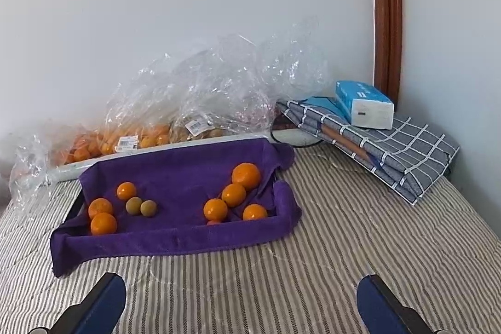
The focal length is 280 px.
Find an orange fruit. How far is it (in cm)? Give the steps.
Pixel: (244, 174)
Edges: (234, 168), (259, 182)
Apparent span = √((259 − 234)² + (182 − 168)²) = 29 px
Real span ≈ 4.2 cm
Distance = focal length × real span ÷ apparent span = 280 × 4.2 ÷ 29 = 40.6 cm
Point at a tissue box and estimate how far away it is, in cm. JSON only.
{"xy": [362, 103], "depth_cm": 46.7}
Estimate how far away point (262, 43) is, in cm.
57.4
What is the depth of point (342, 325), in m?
0.25
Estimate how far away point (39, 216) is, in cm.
44.6
